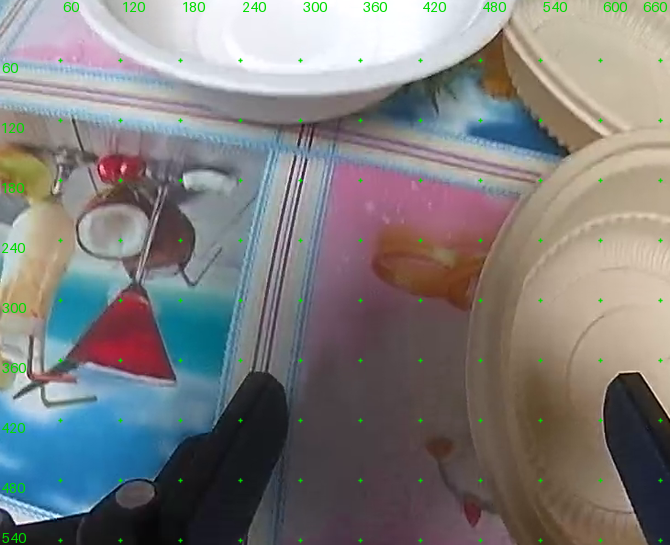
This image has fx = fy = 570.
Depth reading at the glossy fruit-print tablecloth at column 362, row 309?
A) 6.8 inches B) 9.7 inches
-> A
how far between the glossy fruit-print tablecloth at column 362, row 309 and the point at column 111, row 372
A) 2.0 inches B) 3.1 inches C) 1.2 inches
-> B
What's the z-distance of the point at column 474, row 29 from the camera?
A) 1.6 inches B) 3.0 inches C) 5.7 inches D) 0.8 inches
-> C
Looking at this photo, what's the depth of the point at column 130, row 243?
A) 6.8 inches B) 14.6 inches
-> A
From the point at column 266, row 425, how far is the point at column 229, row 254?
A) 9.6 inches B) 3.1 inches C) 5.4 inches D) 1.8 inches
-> B
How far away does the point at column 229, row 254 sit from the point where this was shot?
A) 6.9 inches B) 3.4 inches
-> A
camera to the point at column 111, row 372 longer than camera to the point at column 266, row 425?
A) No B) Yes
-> B
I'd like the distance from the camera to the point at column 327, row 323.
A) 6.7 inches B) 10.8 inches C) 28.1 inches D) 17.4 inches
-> A
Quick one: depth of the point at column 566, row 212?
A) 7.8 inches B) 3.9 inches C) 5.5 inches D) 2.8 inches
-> C
